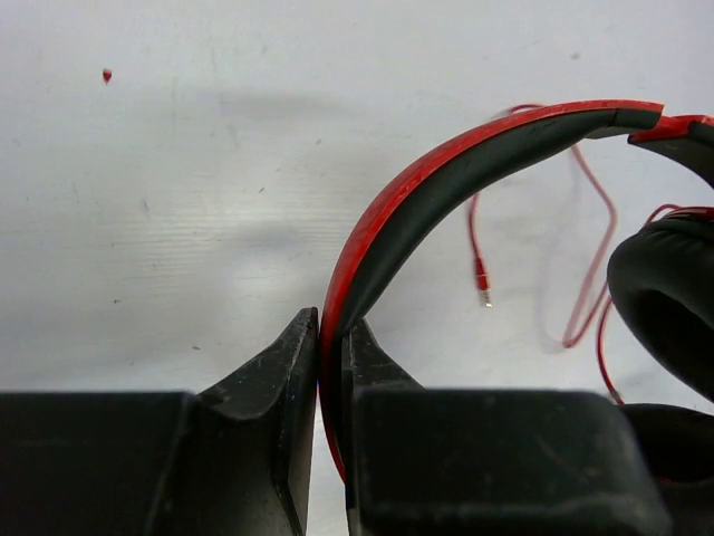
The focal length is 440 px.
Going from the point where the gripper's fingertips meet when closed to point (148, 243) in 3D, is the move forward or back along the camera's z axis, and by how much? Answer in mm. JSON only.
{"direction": "forward", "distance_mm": 91}

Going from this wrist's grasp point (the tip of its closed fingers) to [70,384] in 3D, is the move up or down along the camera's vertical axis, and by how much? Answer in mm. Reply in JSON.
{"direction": "down", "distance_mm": 40}

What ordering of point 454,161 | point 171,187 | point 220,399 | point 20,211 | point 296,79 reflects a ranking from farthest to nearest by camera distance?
point 296,79, point 171,187, point 20,211, point 454,161, point 220,399

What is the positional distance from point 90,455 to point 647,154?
60.2 cm

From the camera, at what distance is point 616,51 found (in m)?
0.475

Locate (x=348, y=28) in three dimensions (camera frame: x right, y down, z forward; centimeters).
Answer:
(0.0, -17.5, 31.2)

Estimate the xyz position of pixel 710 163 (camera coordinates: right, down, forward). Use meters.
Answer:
(0.116, -0.035, 0.138)

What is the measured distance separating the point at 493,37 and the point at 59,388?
415 mm

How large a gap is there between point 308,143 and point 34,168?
0.505 ft

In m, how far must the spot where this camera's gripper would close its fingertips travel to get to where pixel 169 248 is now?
0.139

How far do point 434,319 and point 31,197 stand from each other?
262mm

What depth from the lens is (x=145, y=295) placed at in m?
0.238

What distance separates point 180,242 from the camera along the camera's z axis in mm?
248

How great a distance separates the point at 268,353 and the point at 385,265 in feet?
0.128

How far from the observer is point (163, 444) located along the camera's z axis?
3.3 cm

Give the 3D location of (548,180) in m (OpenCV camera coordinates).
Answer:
(0.186, -0.086, 0.406)

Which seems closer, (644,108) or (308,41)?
(644,108)

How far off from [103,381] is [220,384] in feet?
0.585

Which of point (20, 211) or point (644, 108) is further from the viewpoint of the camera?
point (20, 211)

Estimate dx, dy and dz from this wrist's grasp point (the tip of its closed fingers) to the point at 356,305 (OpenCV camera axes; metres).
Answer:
(0.007, -0.008, -0.031)

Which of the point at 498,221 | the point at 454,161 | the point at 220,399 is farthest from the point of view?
the point at 498,221

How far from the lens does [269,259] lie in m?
0.273

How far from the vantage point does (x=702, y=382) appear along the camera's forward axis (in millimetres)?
160

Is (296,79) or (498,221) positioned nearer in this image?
(296,79)

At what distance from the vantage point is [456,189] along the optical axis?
0.119m

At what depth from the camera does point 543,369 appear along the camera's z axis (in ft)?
1.267

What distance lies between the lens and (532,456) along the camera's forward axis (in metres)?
0.031
